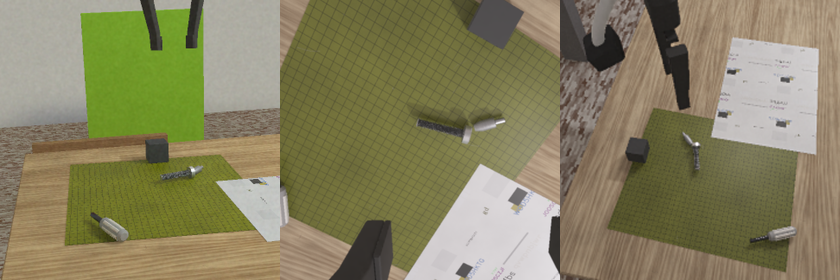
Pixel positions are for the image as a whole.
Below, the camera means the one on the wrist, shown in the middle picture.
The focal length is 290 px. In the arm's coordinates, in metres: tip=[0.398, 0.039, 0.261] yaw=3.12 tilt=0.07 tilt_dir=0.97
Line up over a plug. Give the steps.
Plug: at (488, 124)
Where the gripper would land: (461, 106)
Offset right in the image: about 0.027 m
Offset up in the image: about -0.016 m
Image right, in the arm's axes = (cos(yaw), sin(yaw)) = (cos(3.12), sin(3.12)) = (-1.000, 0.022)
Image up, in the arm's axes = (-sin(yaw), cos(yaw)) = (-0.022, -1.000)
Move = offset right * image right + offset up * image up = 0.027 * (-1.000, 0.022) + (-0.016) * (-0.022, -1.000) = (-0.027, 0.017) m
New position = tip + move = (0.398, 0.039) + (-0.027, 0.017) = (0.371, 0.056) m
Length of the move = sqrt((-0.027)^2 + 0.017^2) = 0.032 m
Lined up before moving (within 0.02 m)? 0.032 >= 0.02, so no
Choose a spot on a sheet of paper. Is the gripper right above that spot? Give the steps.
Sheet of paper: at (511, 243)
Where the gripper would land: (461, 106)
Offset right in the image: about 0.063 m
Offset up in the image: about -0.172 m
Image right, in the arm's axes = (cos(yaw), sin(yaw)) = (cos(3.12), sin(3.12)) = (-1.000, 0.022)
Image up, in the arm's axes = (-sin(yaw), cos(yaw)) = (-0.022, -1.000)
Move = offset right * image right + offset up * image up = 0.063 * (-1.000, 0.022) + (-0.172) * (-0.022, -1.000) = (-0.059, 0.173) m
New position = tip + move = (0.398, 0.039) + (-0.059, 0.173) = (0.339, 0.212) m
Length of the move = sqrt((-0.059)^2 + 0.173^2) = 0.183 m
Lined up (within 0.02 m)? 0.183 >= 0.02, so no
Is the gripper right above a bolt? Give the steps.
Bolt: at (447, 129)
Where the gripper would land: (461, 106)
Offset right in the image: about -0.015 m
Offset up in the image: about -0.021 m
Image right, in the arm's axes = (cos(yaw), sin(yaw)) = (cos(3.12), sin(3.12)) = (-1.000, 0.022)
Image up, in the arm's axes = (-sin(yaw), cos(yaw)) = (-0.022, -1.000)
Move = offset right * image right + offset up * image up = -0.015 * (-1.000, 0.022) + (-0.021) * (-0.022, -1.000) = (0.015, 0.021) m
New position = tip + move = (0.398, 0.039) + (0.015, 0.021) = (0.413, 0.060) m
Length of the move = sqrt(0.015^2 + 0.021^2) = 0.026 m
Lined up (within 0.02 m)? 0.026 >= 0.02, so no
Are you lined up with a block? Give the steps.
Block: at (495, 19)
Where the gripper would land: (461, 106)
Offset right in the image: about 0.026 m
Offset up in the image: about 0.084 m
Image right, in the arm's axes = (cos(yaw), sin(yaw)) = (cos(3.12), sin(3.12)) = (-1.000, 0.022)
Image up, in the arm's axes = (-sin(yaw), cos(yaw)) = (-0.022, -1.000)
Move = offset right * image right + offset up * image up = 0.026 * (-1.000, 0.022) + 0.084 * (-0.022, -1.000) = (-0.028, -0.083) m
New position = tip + move = (0.398, 0.039) + (-0.028, -0.083) = (0.370, -0.044) m
Length of the move = sqrt((-0.028)^2 + (-0.083)^2) = 0.088 m
Lined up (within 0.02 m)? 0.088 >= 0.02, so no
